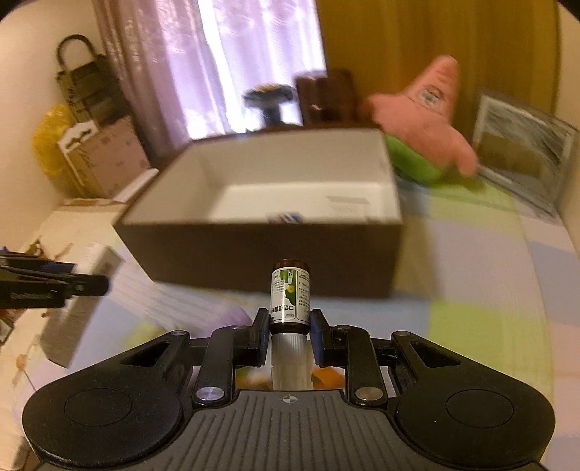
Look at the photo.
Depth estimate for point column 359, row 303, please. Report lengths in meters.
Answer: 0.302 m
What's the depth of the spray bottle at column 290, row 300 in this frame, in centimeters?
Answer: 13.2 cm
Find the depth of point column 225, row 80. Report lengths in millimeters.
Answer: 1346 mm
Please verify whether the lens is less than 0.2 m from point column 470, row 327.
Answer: No
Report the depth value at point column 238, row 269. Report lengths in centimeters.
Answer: 30.1 cm
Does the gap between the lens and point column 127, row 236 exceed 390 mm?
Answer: No
